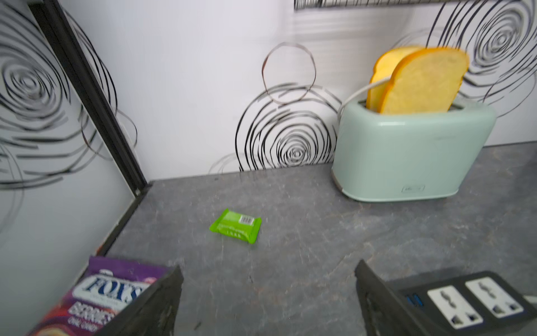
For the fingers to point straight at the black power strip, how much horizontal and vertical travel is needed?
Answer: 224 mm to the right and 125 mm down
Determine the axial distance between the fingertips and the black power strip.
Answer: 57 mm
